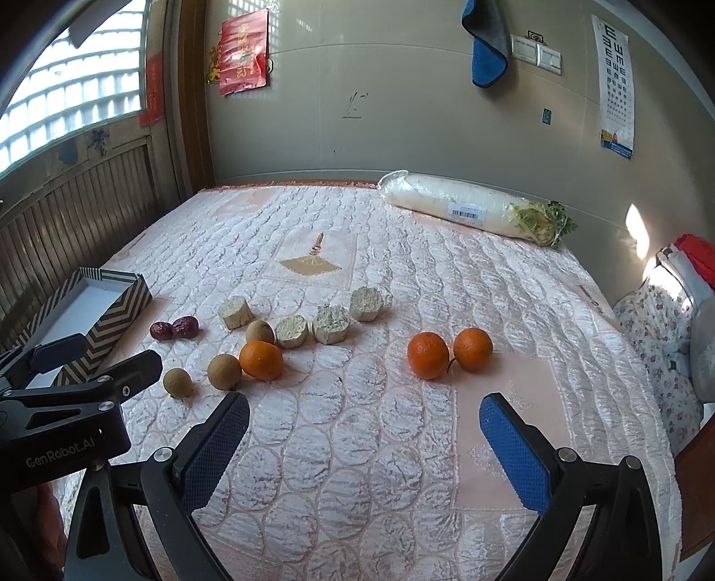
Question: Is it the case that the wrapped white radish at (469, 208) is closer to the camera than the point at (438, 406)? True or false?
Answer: false

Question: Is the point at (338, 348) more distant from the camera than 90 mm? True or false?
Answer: true

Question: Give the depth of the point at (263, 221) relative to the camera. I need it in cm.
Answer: The depth is 41.1 cm.

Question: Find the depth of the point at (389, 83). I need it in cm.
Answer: The depth is 52.9 cm.

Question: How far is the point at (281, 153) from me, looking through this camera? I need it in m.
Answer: 0.690 m from the camera.

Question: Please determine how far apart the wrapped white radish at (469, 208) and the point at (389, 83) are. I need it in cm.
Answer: It comes to 48.6 cm.

